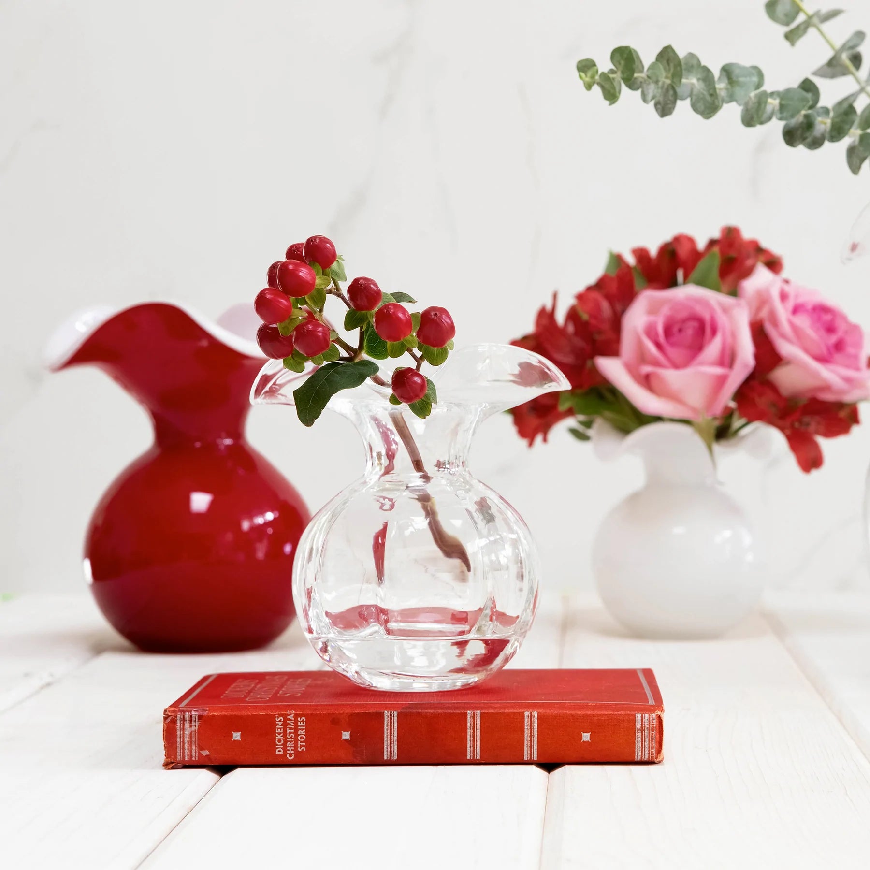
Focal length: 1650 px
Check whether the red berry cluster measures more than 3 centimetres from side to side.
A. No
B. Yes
B
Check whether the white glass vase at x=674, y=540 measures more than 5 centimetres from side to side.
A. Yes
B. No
A
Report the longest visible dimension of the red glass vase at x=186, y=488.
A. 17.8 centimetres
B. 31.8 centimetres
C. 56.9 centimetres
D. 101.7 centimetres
A
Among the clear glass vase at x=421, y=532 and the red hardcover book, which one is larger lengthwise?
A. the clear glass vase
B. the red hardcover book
B
